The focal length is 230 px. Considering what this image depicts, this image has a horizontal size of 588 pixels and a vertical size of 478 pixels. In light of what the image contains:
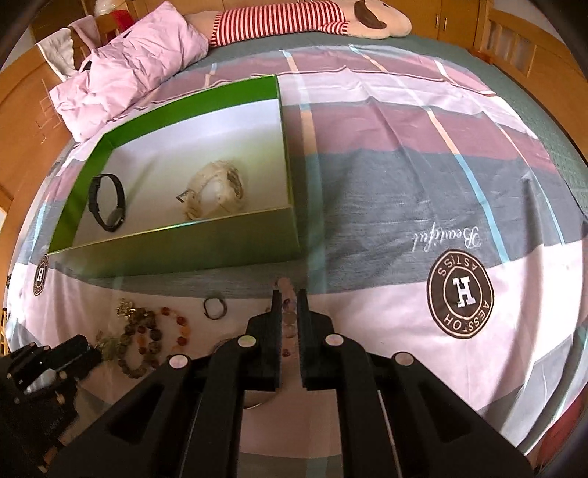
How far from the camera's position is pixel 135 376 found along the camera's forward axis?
14.6cm

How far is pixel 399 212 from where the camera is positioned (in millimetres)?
196

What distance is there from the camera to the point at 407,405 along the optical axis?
46mm

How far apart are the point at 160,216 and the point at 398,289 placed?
0.250m

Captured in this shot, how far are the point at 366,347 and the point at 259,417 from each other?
9.7cm

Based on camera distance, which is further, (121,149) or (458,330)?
(121,149)

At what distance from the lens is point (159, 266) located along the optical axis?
17.6 centimetres

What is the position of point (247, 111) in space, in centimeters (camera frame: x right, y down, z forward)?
(-5.5, -16.7, 25.8)

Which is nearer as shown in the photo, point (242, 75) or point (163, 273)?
point (163, 273)

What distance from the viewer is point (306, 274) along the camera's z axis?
18.0 cm

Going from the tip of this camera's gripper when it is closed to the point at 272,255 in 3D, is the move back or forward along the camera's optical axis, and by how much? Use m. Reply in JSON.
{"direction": "forward", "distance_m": 0.047}

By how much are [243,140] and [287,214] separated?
0.187 m

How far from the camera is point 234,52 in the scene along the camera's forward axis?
534 mm

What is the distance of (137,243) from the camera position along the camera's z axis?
0.453 feet

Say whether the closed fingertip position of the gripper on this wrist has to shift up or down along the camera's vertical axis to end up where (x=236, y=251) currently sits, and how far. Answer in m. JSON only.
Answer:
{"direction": "up", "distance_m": 0.028}

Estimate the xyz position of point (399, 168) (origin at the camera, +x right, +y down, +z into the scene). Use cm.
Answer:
(12.1, -7.9, 22.1)

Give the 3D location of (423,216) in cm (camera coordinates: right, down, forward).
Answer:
(12.9, -2.2, 19.1)

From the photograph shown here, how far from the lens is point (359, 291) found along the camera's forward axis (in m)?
0.168

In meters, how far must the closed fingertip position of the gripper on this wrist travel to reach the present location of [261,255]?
0.057

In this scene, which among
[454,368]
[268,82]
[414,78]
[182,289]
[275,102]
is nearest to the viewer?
[454,368]

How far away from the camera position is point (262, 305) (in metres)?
0.172

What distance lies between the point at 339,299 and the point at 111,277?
0.801 ft

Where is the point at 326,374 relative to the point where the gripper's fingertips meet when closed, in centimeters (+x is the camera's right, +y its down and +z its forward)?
(1.1, 1.0, -6.2)

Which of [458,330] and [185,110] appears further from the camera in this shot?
[185,110]

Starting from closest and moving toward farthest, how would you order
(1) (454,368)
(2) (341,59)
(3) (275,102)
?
(1) (454,368)
(3) (275,102)
(2) (341,59)

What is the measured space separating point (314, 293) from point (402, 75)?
49.4 centimetres

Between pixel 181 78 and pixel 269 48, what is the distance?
27.7 cm
